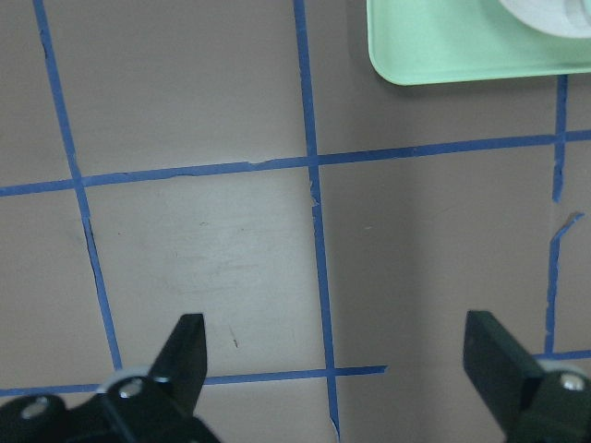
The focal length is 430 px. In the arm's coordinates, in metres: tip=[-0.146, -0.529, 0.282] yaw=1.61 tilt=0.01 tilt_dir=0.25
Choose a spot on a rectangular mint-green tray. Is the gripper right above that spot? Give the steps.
Rectangular mint-green tray: at (423, 41)
Spot straight below the gripper: (320, 198)
Error right in the picture ≈ 0.096 m
Error up in the picture ≈ 0.146 m
Picture right, in the arm's axes = (cos(yaw), sin(yaw)) = (cos(1.61), sin(1.61)) = (-0.039, 0.999)
Picture up, in the arm's axes = (-sin(yaw), cos(yaw)) = (-0.999, -0.039)
Move = error right × picture right + error up × picture up = 0.096 × (-0.039, 0.999) + 0.146 × (-0.999, -0.039) = (-0.150, 0.090) m
New position = tip + move = (-0.146, -0.529) + (-0.150, 0.090) = (-0.296, -0.439) m
Length of the move = √((-0.150)² + 0.090²) = 0.175 m
Lined up (within 0.02 m)? 0.175 ≥ 0.02, so no
